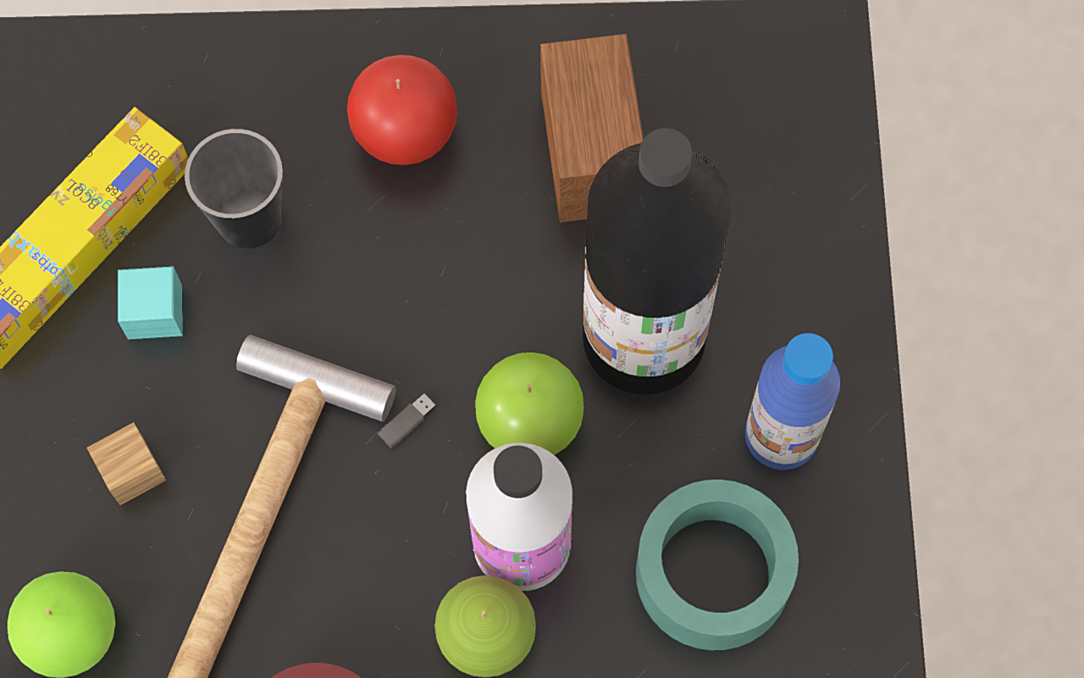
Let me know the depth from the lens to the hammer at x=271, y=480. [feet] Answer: 4.7
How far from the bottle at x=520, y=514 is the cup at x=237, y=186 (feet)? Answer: 1.2
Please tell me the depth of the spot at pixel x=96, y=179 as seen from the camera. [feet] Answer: 4.9
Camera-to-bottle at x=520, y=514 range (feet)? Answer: 4.3
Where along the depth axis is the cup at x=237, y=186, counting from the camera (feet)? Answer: 5.0
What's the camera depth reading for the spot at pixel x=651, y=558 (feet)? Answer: 4.6
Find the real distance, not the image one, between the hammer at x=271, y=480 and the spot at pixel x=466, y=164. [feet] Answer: 0.9
